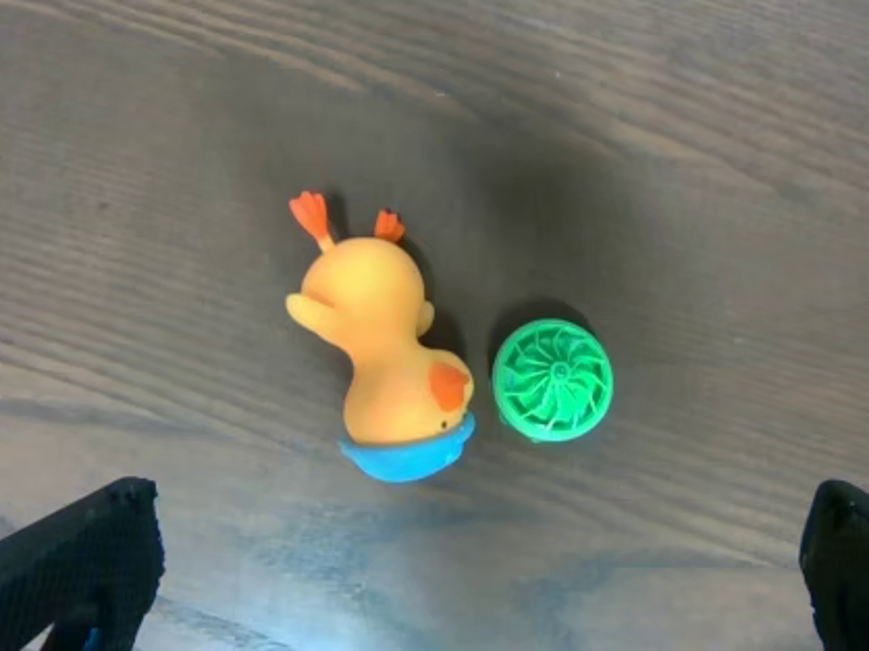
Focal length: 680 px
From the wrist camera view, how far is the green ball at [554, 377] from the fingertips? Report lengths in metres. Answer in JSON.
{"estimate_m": 0.189}

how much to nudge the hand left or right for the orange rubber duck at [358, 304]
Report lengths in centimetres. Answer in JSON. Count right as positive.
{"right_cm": -4.5}

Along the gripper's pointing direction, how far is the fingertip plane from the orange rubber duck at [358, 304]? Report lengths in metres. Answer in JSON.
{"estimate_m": 0.165}

